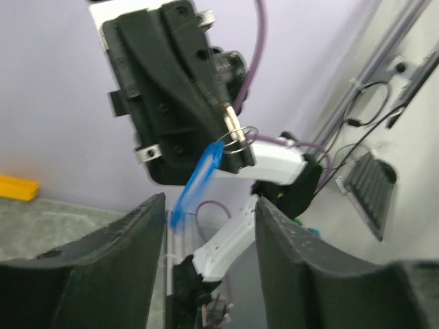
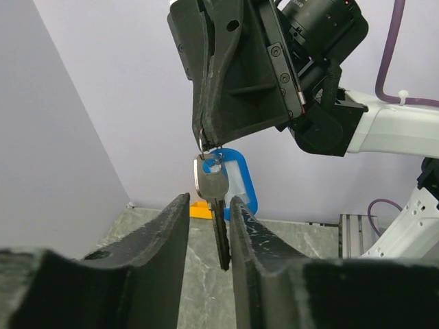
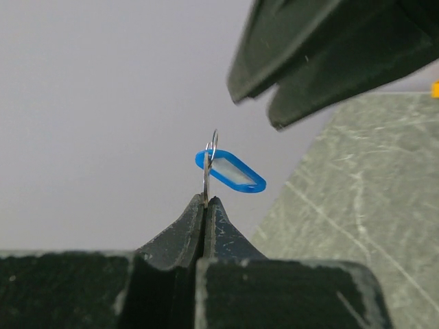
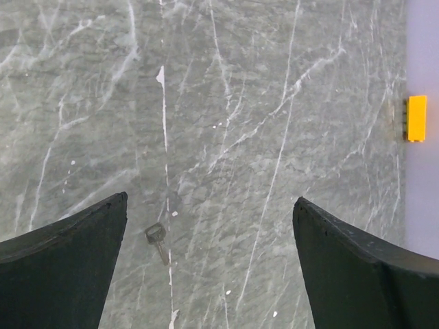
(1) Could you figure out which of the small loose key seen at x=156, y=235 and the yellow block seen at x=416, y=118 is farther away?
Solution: The yellow block
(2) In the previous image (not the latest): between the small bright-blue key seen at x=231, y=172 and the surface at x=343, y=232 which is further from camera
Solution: The surface at x=343, y=232
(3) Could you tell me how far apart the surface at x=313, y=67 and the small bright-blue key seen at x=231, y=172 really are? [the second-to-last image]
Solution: 0.065 meters
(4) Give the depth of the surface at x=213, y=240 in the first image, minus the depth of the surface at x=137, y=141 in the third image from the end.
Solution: -0.312 meters
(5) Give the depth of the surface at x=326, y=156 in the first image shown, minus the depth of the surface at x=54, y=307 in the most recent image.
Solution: 0.708 meters
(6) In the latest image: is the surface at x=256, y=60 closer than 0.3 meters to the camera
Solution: No
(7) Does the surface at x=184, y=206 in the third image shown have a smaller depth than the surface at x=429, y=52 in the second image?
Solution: No
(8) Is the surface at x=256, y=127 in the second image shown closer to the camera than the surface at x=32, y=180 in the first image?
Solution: Yes
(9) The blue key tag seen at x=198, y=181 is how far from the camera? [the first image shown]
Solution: 0.138 meters
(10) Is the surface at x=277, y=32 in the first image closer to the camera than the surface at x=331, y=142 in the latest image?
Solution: No
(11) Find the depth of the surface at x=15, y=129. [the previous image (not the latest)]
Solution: 0.539 meters
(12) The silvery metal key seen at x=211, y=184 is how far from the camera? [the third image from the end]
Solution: 0.138 meters
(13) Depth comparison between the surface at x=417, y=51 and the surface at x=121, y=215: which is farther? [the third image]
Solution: The surface at x=121, y=215
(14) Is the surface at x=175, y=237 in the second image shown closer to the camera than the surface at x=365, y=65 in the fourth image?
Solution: Yes
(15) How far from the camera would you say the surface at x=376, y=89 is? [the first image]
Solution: 0.692 meters
